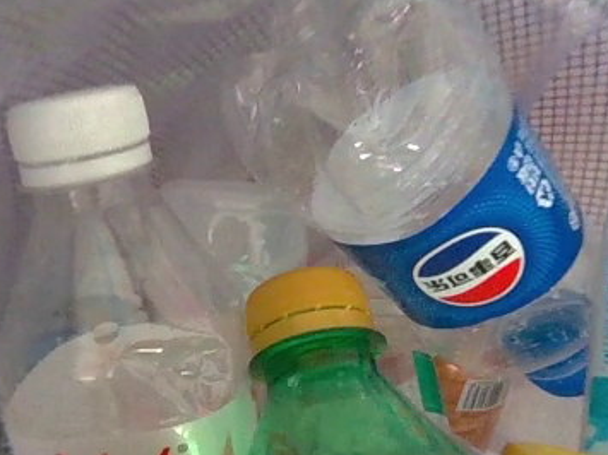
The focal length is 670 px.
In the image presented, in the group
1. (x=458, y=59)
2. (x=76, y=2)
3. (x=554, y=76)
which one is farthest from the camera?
(x=554, y=76)

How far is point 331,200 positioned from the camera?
0.166 m

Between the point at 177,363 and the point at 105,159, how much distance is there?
47 mm

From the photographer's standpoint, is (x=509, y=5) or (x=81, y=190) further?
(x=509, y=5)

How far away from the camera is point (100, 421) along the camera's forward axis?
137mm

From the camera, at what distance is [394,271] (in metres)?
0.170

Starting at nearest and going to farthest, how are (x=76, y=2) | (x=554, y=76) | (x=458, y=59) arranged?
(x=76, y=2) → (x=458, y=59) → (x=554, y=76)

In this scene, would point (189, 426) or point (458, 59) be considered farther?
point (458, 59)

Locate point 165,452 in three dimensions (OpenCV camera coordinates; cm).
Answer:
(-2.9, 4.7, 13.8)

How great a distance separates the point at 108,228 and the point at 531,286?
0.339 feet

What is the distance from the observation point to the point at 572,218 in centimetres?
17.4

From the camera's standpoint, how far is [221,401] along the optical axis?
0.149 meters

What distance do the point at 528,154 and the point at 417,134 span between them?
2.7cm

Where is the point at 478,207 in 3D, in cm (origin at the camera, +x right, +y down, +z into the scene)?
(3.9, -0.4, 16.0)

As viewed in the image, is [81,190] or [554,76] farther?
[554,76]

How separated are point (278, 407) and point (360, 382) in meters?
0.019

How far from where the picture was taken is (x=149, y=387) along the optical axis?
0.461 feet

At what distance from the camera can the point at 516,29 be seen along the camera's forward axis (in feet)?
0.605

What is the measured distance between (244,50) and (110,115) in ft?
0.188

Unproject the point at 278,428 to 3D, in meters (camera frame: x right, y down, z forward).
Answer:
(-0.006, 0.043, 0.144)

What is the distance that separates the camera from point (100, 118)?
134 mm

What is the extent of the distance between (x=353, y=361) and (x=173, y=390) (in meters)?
0.040

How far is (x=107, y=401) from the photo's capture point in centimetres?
13.7
